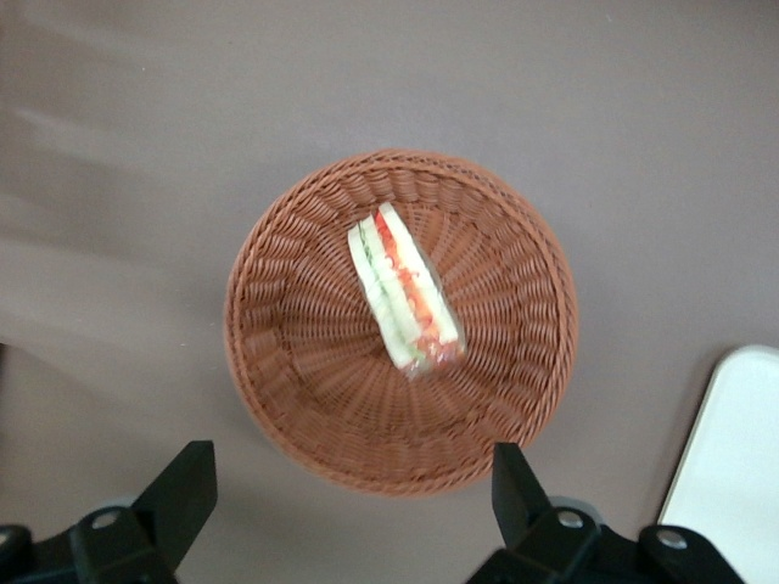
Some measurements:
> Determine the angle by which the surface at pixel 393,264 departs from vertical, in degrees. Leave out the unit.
41
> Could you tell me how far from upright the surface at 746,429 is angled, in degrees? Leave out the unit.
90
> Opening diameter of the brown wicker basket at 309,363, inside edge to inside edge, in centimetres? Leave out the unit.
27
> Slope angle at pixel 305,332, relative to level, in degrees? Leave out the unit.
4
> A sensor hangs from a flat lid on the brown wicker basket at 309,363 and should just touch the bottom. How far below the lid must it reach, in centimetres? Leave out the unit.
5
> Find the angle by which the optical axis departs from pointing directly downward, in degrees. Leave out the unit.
7
